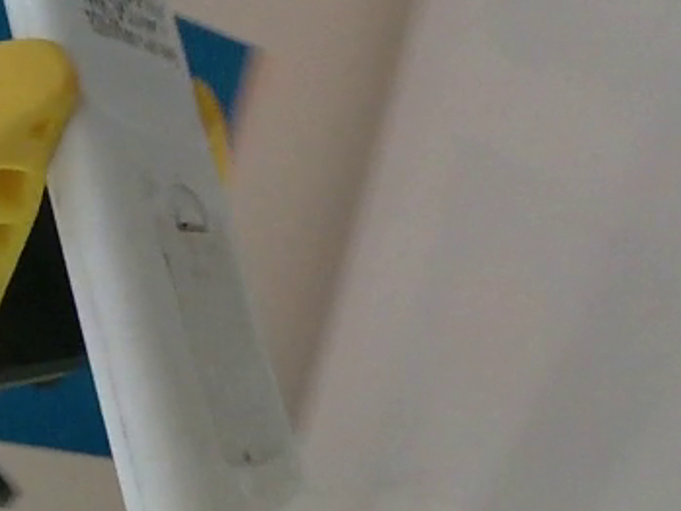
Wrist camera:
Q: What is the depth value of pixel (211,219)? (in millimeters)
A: approx. 193 millimeters
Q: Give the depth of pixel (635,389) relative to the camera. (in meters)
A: approx. 0.388 meters
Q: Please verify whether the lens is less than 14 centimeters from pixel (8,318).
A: no
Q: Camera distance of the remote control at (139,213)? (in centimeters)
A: approx. 17.1 centimeters
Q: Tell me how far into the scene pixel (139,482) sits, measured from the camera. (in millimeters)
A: approx. 155 millimeters
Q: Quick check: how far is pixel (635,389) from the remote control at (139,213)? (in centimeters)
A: approx. 30.3 centimeters
